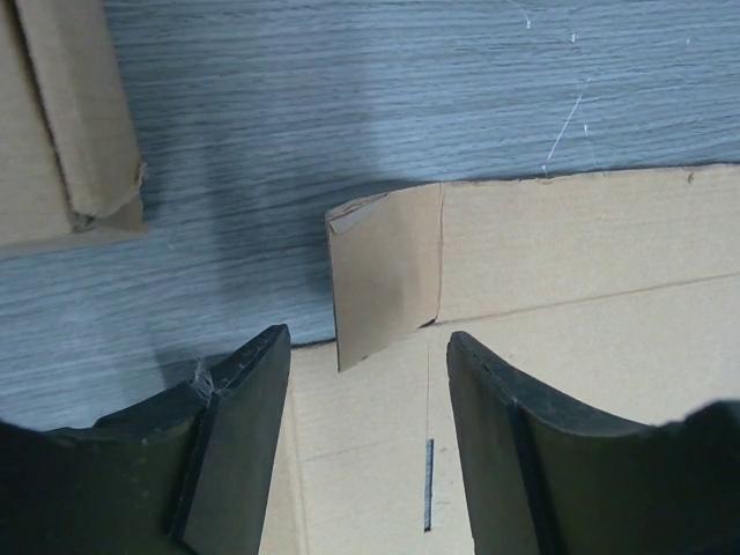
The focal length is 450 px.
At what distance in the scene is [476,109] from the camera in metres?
0.167

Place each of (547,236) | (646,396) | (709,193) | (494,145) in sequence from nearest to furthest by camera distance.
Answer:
(494,145) → (547,236) → (709,193) → (646,396)

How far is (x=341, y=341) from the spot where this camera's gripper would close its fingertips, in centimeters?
2.2

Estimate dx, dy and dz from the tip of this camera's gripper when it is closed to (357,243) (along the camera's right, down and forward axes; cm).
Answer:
(-0.2, -3.0, 1.2)

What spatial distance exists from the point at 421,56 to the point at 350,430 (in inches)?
5.96

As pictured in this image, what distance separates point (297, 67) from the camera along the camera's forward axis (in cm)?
14.4

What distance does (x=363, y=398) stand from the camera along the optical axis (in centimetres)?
19.4

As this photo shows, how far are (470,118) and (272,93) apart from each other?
7.2cm

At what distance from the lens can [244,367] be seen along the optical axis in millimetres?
105

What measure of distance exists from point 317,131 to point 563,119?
0.100 meters

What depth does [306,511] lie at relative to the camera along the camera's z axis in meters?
0.206

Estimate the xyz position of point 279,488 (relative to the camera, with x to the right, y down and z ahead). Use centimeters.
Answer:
(-4.0, 9.1, 19.7)

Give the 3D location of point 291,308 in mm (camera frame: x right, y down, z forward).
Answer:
(-30, 11, 171)

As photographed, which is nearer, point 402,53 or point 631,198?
point 402,53

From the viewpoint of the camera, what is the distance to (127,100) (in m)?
0.132

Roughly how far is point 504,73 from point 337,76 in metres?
0.063

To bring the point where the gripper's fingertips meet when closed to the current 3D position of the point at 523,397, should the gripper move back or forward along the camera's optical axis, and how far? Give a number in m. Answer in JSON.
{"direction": "back", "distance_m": 0.063}

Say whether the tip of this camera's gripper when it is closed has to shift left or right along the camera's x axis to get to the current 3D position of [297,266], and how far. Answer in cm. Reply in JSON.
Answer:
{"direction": "left", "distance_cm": 2.4}

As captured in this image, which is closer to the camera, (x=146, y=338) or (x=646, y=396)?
(x=146, y=338)

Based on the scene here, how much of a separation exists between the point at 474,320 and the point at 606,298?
7.2 cm

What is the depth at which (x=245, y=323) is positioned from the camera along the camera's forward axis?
167 mm

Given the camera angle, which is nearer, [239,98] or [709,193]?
[239,98]

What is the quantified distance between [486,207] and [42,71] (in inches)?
5.78

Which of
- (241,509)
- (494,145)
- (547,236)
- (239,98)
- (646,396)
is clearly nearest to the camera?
(241,509)

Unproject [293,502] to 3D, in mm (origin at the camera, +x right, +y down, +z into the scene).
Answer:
(-35, 100, 202)

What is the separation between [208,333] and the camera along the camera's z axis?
0.538 feet

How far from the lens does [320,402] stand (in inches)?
7.42
